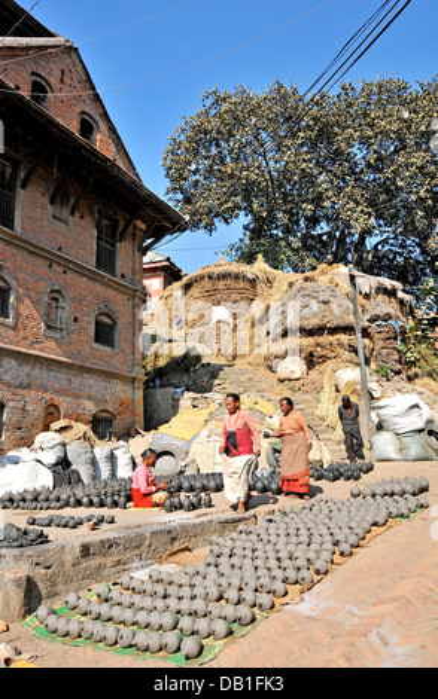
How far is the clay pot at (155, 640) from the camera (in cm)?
343.9
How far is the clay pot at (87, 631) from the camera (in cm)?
372.9
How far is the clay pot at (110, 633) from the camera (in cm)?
360.0
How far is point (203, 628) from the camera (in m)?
3.584
